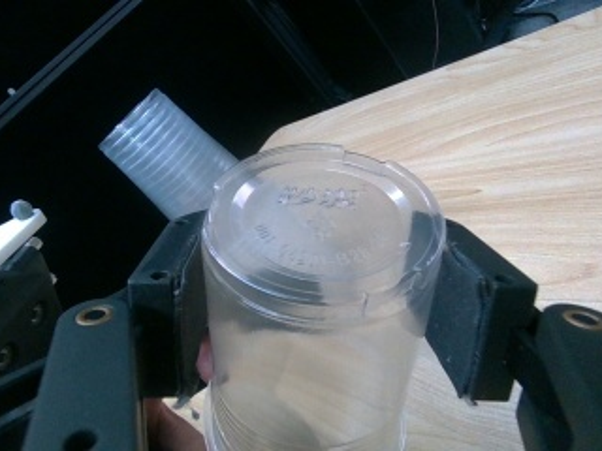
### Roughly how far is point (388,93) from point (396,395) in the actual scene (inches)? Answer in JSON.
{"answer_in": 17.6}

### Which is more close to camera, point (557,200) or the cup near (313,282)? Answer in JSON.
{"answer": "cup near (313,282)"}

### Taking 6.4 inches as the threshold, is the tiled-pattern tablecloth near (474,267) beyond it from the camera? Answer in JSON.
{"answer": null}

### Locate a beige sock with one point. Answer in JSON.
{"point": null}

